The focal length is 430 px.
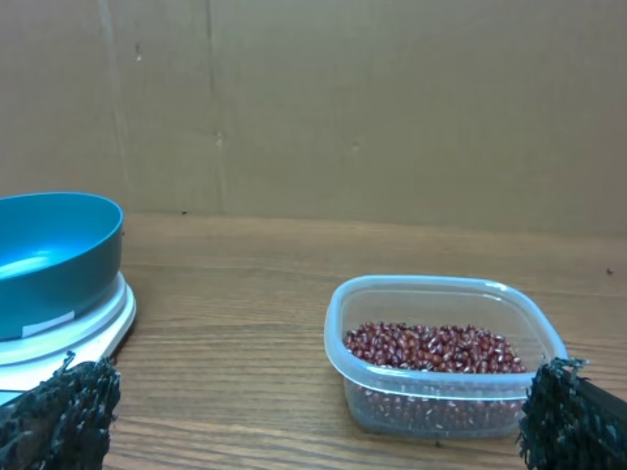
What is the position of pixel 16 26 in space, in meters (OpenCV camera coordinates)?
(-0.383, -0.270, 0.555)

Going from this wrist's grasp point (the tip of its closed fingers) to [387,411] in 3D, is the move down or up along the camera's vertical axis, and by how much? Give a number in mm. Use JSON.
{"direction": "down", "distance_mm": 80}

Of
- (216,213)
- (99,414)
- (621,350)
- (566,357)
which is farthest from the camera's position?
(216,213)

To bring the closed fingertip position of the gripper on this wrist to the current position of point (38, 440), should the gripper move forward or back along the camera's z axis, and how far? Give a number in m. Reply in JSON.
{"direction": "back", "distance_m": 0.023}

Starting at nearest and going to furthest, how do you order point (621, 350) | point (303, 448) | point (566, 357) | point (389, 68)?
point (566, 357) → point (303, 448) → point (621, 350) → point (389, 68)

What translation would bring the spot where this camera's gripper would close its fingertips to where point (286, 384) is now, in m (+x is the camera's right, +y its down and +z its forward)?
(-0.024, 0.085, 0.245)

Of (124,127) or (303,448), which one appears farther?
(124,127)

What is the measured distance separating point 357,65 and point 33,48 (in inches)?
16.80

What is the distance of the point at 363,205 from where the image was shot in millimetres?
615

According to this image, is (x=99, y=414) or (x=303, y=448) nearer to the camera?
(x=99, y=414)

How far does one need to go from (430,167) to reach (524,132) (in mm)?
128

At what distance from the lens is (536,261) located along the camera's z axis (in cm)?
52.4

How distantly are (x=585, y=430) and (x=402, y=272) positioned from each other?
429 mm

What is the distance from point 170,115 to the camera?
0.586 meters

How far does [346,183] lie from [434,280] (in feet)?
0.938

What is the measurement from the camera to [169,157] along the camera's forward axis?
2.010 feet

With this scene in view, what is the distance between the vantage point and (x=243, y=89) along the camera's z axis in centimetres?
56.1

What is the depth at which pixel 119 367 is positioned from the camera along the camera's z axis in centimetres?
35.5

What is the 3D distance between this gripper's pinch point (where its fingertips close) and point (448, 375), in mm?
180

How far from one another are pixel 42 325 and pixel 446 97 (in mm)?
498

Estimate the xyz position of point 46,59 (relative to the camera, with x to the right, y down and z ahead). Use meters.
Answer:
(-0.354, -0.234, 0.569)

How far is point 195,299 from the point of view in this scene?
17.48 inches

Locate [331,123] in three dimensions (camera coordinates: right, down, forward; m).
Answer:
(0.024, -0.150, 0.569)

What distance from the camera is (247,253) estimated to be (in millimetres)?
537

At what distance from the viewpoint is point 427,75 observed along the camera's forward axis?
53.0cm

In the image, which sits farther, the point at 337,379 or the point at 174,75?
the point at 174,75

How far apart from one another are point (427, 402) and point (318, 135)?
405 millimetres
